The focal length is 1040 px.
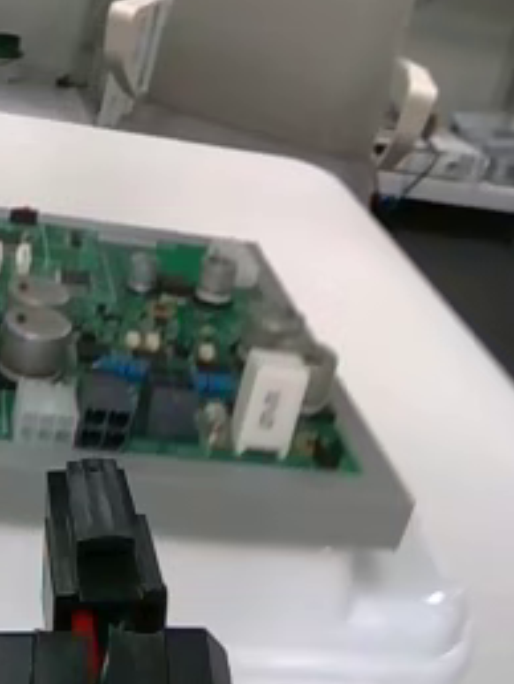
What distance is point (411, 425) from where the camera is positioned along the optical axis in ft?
2.085

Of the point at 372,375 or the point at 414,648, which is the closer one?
the point at 414,648

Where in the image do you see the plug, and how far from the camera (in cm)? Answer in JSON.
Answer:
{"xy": [94, 555], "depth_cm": 12.3}

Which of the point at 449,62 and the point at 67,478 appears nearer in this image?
the point at 67,478

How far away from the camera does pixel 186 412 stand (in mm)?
272

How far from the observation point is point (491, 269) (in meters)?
2.984

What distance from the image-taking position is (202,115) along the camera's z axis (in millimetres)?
1884

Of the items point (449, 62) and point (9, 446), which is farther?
point (449, 62)

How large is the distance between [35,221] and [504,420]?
0.391 m

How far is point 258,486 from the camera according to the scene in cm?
26.7

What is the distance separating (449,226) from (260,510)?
302.6 centimetres

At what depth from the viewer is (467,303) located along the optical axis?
270.2cm

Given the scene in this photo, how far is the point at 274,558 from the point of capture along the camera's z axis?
0.279 meters

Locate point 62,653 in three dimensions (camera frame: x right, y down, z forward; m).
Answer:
(-0.020, 0.031, 0.107)

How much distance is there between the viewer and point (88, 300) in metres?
0.330

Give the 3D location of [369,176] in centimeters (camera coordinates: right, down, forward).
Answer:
(20.6, -31.0, 194.5)

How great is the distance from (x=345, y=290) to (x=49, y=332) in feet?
1.766

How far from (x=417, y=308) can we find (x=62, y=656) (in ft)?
2.308
